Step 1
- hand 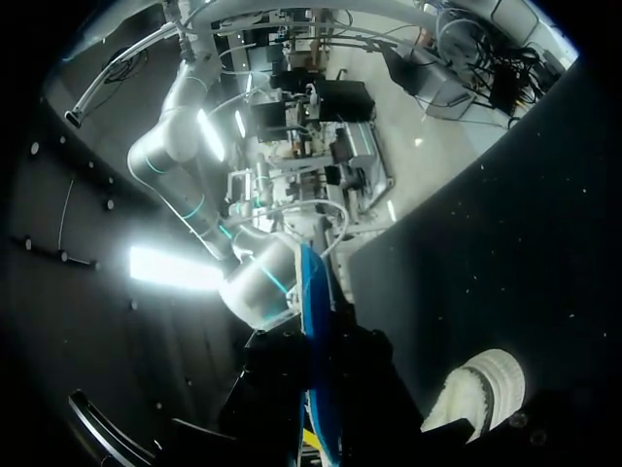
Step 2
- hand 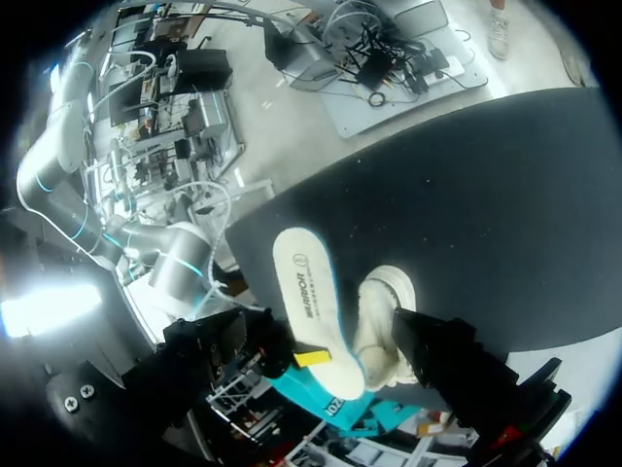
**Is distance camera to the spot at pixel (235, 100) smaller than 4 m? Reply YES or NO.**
YES

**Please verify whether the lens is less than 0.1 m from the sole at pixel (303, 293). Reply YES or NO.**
NO

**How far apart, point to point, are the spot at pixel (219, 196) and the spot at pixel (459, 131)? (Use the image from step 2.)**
About 1.4 m

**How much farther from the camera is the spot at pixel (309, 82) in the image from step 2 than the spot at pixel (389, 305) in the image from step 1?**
0.4 m

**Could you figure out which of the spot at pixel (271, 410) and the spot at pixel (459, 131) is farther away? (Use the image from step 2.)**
The spot at pixel (271, 410)

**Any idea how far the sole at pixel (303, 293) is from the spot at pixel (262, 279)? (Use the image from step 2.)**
About 0.5 m

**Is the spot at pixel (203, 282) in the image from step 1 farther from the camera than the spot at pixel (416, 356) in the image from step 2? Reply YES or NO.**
YES

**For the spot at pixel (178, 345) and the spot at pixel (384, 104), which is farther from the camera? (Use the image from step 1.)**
The spot at pixel (178, 345)

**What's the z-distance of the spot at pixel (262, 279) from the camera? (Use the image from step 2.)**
About 0.6 m

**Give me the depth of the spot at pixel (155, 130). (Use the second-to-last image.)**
About 0.3 m

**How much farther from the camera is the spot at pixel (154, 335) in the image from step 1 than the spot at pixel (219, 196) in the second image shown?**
0.7 m

